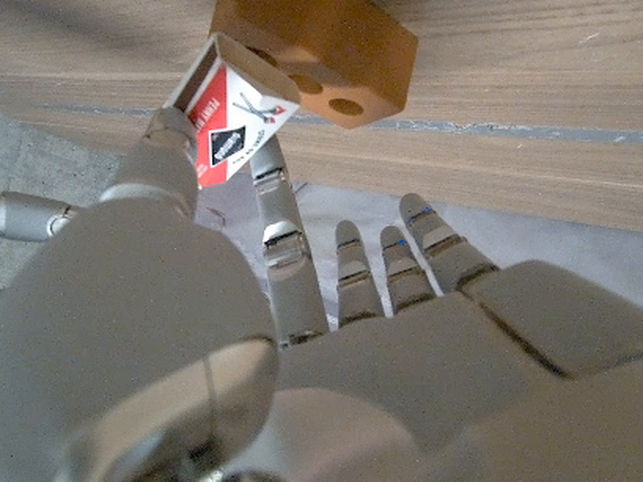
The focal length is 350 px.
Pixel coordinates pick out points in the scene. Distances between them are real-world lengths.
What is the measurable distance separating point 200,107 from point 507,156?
0.945 feet

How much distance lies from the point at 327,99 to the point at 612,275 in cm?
46.5

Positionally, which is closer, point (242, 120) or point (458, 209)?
point (242, 120)

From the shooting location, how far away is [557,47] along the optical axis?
0.177 m

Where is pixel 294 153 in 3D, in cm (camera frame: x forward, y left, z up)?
(45.5, 3.6, 10.6)

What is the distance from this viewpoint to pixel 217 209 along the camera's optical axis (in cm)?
70.1

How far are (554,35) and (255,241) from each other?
0.547 metres

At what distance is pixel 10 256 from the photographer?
2.547ft

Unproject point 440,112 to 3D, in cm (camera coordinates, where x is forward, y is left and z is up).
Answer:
(26.5, -8.9, 8.9)

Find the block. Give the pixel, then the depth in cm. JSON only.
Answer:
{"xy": [315, 36], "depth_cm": 16.0}

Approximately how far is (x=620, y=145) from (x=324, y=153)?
27.1cm

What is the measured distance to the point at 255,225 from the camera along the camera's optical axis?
0.661m

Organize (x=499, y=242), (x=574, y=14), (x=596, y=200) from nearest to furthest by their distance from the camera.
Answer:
(x=574, y=14) → (x=596, y=200) → (x=499, y=242)

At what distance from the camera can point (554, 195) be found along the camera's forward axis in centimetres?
39.1

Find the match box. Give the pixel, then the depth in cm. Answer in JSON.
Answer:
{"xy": [228, 123], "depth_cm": 12.1}

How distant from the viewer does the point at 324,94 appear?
191mm

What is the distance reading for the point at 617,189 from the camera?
0.334 metres

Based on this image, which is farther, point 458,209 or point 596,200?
point 458,209

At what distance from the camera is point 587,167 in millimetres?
302
